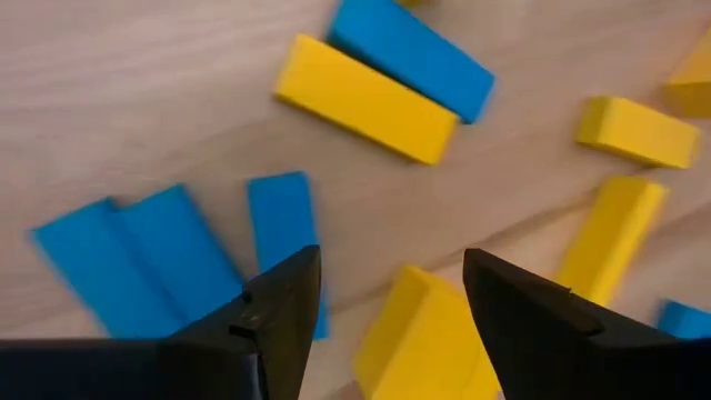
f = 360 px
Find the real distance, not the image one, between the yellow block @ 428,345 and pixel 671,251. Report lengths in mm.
205 millimetres

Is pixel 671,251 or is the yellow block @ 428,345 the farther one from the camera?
pixel 671,251

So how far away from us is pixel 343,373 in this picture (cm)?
18.3 centimetres

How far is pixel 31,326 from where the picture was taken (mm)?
134 millimetres

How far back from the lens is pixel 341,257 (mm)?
168 millimetres

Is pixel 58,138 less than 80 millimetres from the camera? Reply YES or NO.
NO

